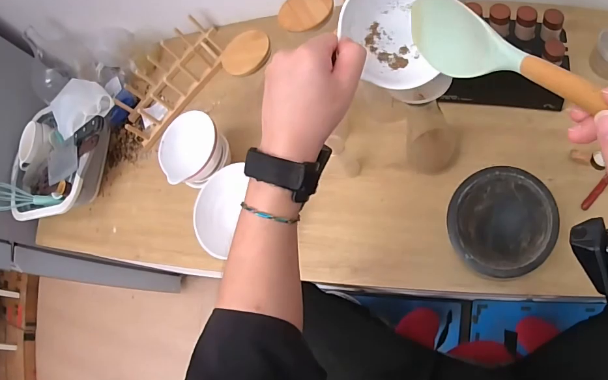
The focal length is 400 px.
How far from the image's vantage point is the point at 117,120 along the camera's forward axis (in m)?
0.907

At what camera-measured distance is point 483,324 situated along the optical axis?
0.991 m

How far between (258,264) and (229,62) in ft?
1.344

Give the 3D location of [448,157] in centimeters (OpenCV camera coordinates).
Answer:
(20.6, -4.9, 54.9)

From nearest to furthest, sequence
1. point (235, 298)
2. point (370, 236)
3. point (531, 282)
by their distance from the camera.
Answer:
point (235, 298)
point (531, 282)
point (370, 236)

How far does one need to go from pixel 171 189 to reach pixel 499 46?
670 mm

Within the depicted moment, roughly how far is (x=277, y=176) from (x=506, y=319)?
0.922m

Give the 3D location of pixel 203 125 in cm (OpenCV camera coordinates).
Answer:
(-16.4, -10.4, 62.7)

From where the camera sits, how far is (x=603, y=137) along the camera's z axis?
0.165 meters

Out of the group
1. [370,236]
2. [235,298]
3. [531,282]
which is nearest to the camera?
[235,298]

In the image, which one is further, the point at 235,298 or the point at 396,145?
the point at 396,145

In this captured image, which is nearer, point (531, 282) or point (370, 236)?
point (531, 282)

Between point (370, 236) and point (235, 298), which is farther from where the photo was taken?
point (370, 236)

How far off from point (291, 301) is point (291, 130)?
0.490 feet

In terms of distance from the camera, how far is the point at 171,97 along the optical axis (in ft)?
2.803

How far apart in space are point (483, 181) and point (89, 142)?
2.438 ft

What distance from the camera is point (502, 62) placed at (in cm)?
23.8

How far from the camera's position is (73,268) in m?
1.508

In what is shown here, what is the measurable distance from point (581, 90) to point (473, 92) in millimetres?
402

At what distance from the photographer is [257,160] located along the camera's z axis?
33.2 centimetres

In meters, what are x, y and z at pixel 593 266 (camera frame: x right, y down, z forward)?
(0.218, 0.056, 0.243)

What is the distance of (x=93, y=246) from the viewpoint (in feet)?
2.656

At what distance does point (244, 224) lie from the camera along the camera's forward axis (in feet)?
1.113
